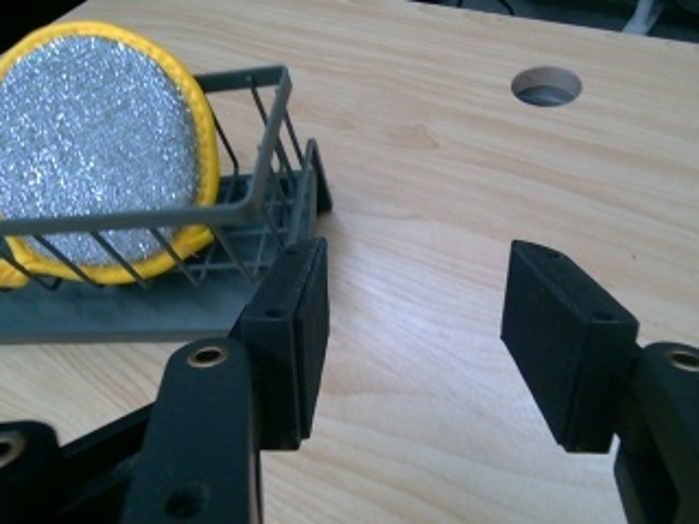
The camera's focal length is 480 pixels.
(1) the spot at <354, 31> further from lens than the spot at <186, 380>
True or false?
Solution: true
(2) What's the z-distance of the basket at <245, 206> from the camera, in cm? Not visible? Then just say n/a.
Solution: 17.5 centimetres
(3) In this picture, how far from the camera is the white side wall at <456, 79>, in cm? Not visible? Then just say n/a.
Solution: n/a
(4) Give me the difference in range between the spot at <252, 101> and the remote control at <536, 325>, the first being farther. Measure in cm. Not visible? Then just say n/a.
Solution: n/a
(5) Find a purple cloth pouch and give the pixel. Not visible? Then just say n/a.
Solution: n/a
